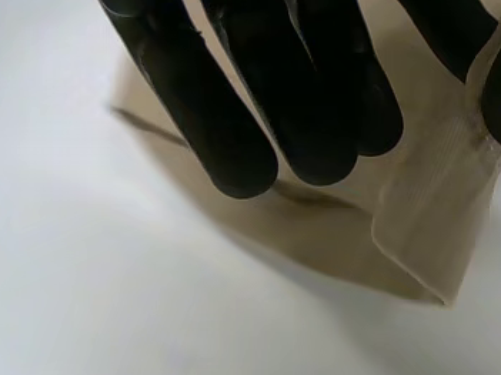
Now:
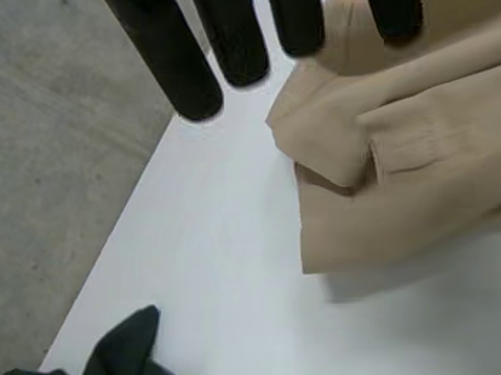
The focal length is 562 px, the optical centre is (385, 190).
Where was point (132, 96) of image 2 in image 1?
out of view
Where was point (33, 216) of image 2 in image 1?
out of view
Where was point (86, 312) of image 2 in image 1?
out of view
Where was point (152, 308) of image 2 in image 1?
out of view
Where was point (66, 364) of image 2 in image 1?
out of view
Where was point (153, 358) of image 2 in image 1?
out of view
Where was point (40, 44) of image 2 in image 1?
out of view
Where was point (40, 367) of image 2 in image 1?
out of view
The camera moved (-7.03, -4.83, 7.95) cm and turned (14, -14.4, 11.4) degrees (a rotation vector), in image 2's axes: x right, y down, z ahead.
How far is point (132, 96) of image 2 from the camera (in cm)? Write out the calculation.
Match in image 1: out of view, so can't triangulate
Depth by eye ~ 62.5 cm
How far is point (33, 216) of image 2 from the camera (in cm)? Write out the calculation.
Match in image 1: out of view, so can't triangulate
Depth by eye ~ 55.8 cm
